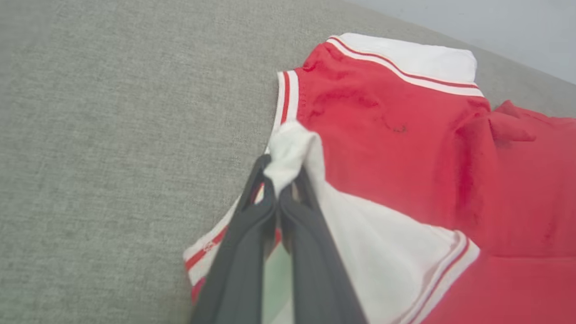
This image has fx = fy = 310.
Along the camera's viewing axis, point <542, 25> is 58 cm out.
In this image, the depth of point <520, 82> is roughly 39 cm.
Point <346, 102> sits 24 cm from the camera.
